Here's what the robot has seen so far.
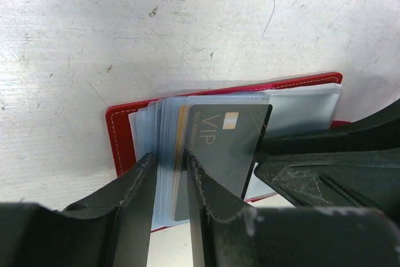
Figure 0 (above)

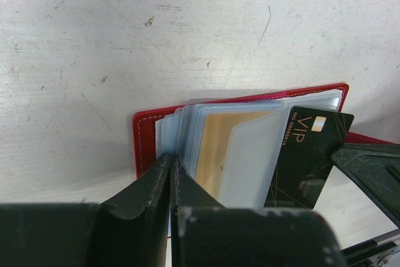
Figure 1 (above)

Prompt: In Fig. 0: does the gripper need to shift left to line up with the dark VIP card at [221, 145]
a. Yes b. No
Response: b. No

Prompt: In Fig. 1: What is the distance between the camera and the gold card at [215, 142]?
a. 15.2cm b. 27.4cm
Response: a. 15.2cm

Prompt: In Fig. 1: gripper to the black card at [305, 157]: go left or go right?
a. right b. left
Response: a. right

